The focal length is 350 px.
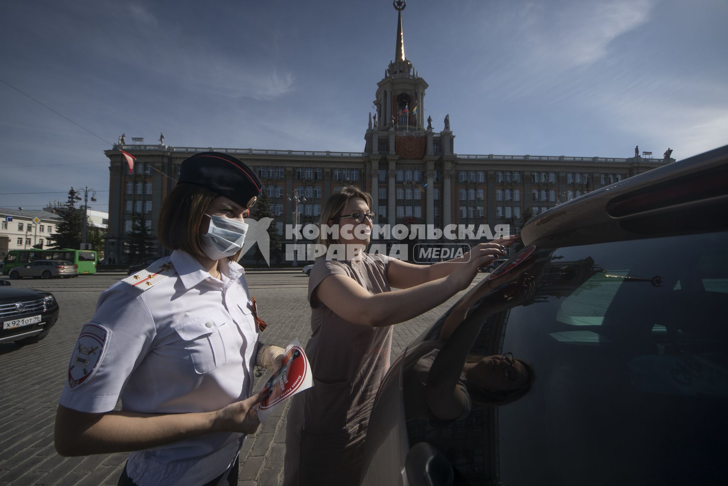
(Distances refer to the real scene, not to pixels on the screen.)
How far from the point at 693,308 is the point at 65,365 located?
24.2ft

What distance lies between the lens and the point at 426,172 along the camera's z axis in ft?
199

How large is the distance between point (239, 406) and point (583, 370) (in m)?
1.06

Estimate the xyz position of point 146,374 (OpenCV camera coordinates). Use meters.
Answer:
(-0.72, 0.43, 1.14)

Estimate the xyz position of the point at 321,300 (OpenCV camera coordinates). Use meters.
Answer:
(-0.20, 0.27, 1.63)

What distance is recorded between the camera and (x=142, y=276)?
1.18 m

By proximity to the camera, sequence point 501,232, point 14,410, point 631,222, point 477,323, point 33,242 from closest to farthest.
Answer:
point 631,222 → point 477,323 → point 501,232 → point 14,410 → point 33,242

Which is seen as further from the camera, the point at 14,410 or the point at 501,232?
the point at 14,410

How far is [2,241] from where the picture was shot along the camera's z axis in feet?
217

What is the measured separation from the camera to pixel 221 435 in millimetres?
1308

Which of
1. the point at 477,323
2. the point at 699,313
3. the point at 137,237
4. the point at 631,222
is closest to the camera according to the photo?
the point at 699,313

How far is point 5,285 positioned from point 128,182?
60622mm

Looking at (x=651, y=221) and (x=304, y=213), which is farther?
(x=304, y=213)

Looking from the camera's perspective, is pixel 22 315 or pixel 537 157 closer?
pixel 22 315

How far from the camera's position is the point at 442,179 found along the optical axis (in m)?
60.7

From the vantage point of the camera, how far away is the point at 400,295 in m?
1.36

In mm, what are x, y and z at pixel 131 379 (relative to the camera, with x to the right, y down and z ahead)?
(-770, 453, 1146)

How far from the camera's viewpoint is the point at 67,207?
181ft

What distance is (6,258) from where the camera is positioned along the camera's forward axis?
3225 centimetres

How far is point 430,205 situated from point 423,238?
27.5 ft

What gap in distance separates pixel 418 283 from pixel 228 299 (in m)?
1.16

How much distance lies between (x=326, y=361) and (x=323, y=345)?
3.0 inches

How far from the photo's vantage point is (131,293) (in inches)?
43.0
